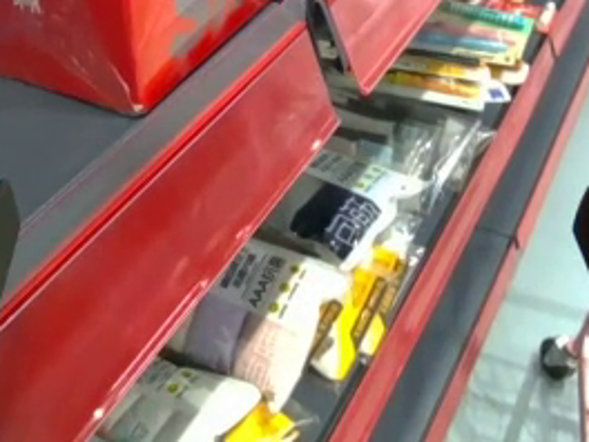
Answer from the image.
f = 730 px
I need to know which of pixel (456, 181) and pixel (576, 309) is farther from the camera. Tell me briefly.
That's pixel (576, 309).
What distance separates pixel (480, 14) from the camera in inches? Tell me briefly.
I'd estimate 43.5 inches.
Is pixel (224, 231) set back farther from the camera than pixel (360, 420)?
No.
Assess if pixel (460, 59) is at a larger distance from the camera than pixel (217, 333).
Yes.
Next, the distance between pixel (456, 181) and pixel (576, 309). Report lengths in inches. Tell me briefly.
Estimated: 27.4 inches.
